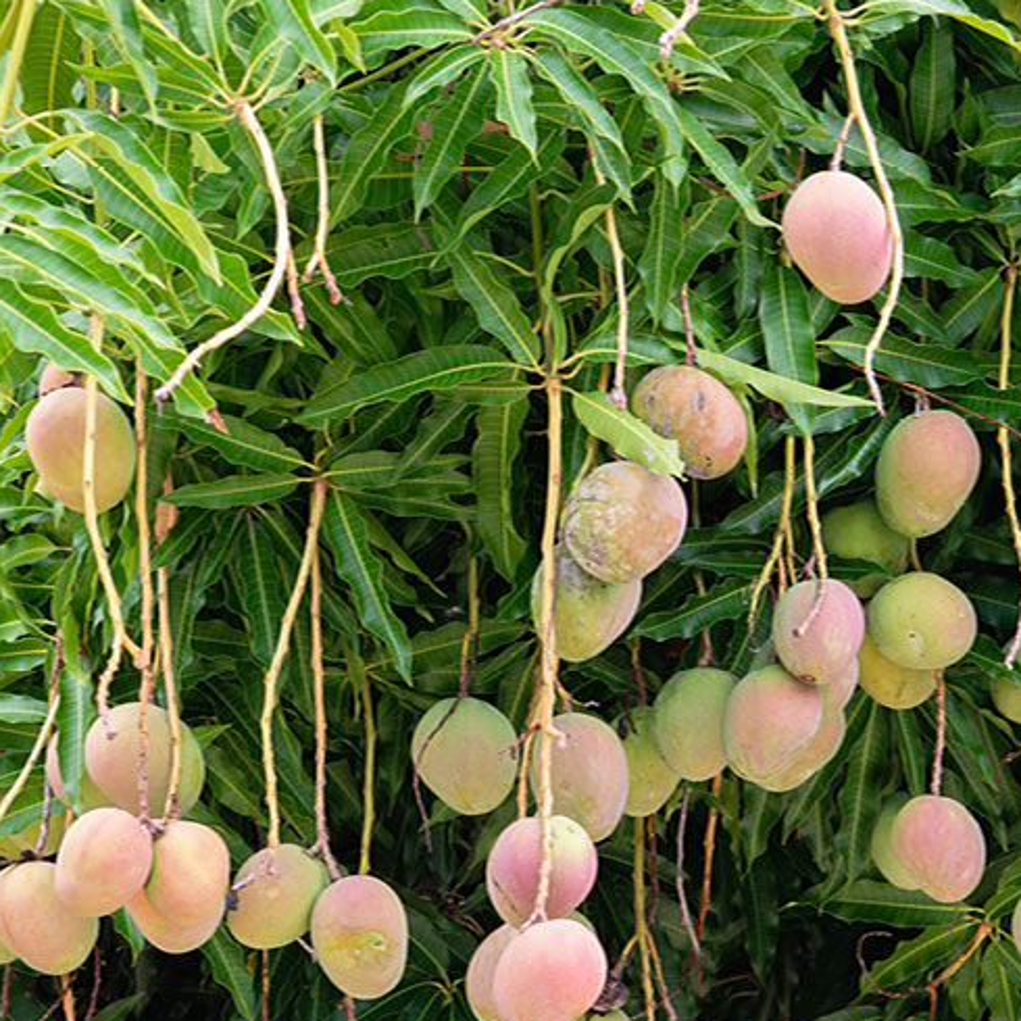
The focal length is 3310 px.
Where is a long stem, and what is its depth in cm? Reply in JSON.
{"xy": [884, 201], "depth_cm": 259.7}
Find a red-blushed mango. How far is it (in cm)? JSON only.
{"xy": [184, 886], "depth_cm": 257.7}
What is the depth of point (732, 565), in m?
2.922
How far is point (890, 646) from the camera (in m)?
2.869
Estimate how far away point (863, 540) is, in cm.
294.8
